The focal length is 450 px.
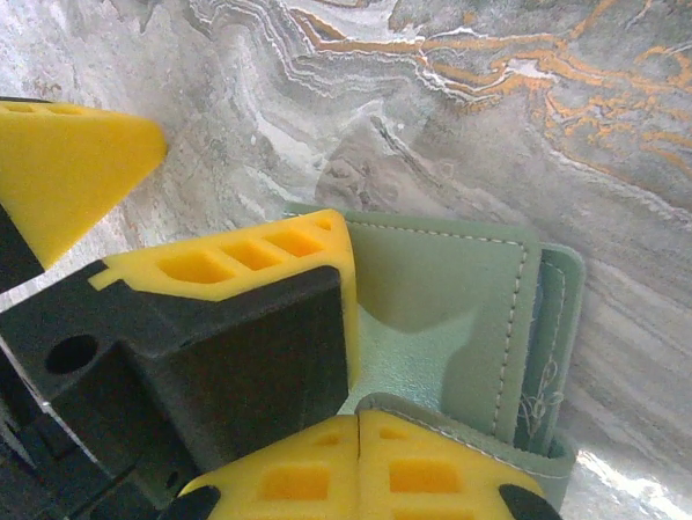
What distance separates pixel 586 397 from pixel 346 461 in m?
0.059

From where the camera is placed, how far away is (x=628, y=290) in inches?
3.57

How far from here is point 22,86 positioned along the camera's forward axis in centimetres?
23.7

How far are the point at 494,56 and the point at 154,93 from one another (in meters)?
0.130

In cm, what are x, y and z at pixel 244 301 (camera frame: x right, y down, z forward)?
(-1.5, 0.6, 6.8)

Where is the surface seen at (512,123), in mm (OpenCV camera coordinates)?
(37, -30, 100)

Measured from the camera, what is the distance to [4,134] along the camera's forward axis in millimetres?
133

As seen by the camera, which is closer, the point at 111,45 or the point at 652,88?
the point at 652,88

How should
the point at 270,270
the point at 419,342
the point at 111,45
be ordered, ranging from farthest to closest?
the point at 111,45, the point at 419,342, the point at 270,270

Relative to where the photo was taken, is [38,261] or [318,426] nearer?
[318,426]

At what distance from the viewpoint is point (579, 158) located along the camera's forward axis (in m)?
0.093

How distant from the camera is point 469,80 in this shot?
0.343 feet

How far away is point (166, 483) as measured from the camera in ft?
0.233

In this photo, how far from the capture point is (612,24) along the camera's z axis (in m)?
0.087

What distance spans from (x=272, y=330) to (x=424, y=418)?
0.040m

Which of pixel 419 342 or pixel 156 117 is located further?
pixel 156 117

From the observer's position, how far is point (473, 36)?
10.3cm

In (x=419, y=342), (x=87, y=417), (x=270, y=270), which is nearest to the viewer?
(x=87, y=417)

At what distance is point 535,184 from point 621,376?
45mm

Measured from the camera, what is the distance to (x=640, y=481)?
93 millimetres

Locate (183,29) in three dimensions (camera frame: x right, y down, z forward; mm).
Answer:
(-57, -81, 159)

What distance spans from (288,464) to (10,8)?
27.9cm

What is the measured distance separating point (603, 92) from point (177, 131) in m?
0.139
